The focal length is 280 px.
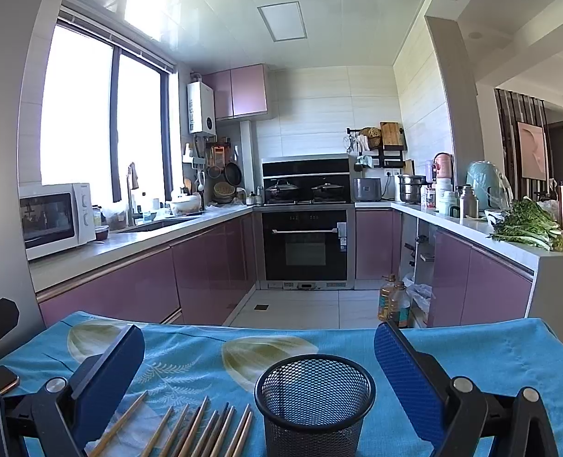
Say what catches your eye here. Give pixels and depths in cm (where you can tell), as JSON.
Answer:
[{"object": "blue floral tablecloth", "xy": [463, 358], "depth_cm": 30.1}, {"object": "upright black mesh holder", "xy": [316, 422]}]

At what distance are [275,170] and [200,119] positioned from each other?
902 mm

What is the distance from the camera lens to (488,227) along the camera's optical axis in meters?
0.87

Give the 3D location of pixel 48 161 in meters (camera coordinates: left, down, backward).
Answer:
(1.208, -0.382, -1.085)

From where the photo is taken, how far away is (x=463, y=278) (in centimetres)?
94.2

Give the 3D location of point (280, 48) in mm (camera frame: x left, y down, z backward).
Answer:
(-26, -1665, -2239)

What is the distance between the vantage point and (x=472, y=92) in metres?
1.43

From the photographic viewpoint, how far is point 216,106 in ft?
8.80

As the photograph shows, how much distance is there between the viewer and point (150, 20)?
145.1 centimetres

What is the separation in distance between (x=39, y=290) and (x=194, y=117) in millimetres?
2257

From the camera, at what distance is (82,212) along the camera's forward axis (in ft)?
2.82

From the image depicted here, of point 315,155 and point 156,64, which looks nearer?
point 156,64

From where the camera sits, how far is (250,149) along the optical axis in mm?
2907

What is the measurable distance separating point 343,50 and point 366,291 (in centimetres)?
225.4

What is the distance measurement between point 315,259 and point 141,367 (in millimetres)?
2211

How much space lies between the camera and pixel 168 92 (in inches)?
88.75

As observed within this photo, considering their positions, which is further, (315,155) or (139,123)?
(315,155)

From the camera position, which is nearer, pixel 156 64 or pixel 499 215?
pixel 499 215
